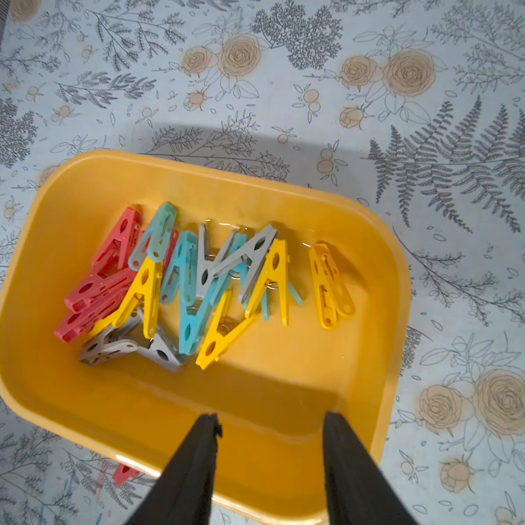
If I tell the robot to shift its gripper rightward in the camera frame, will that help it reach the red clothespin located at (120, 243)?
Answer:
no
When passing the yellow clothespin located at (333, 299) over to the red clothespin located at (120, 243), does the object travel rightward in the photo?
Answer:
no
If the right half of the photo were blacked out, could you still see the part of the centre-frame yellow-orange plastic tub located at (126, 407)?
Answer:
yes
